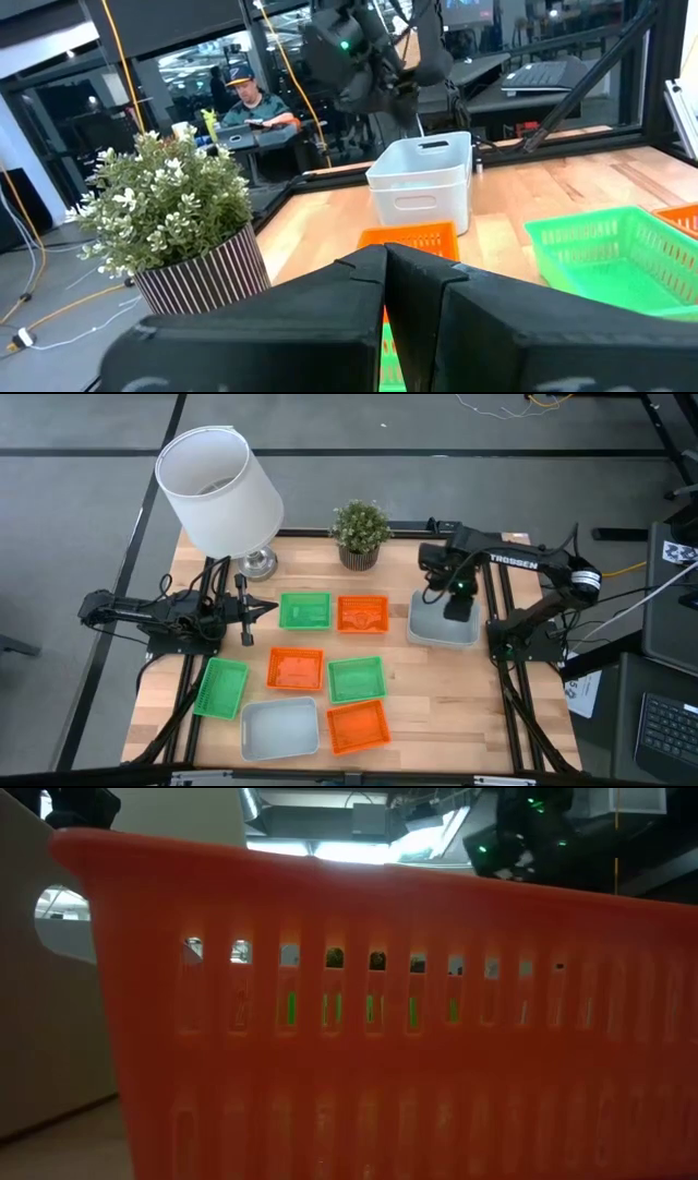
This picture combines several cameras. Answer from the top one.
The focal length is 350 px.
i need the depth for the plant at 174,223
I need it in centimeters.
~32.3 cm
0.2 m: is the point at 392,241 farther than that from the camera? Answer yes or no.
yes
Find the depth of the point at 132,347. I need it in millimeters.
~36 mm
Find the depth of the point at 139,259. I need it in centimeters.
~32.6 cm
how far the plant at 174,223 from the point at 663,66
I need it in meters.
~0.762 m
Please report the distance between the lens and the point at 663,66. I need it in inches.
~22.7 in
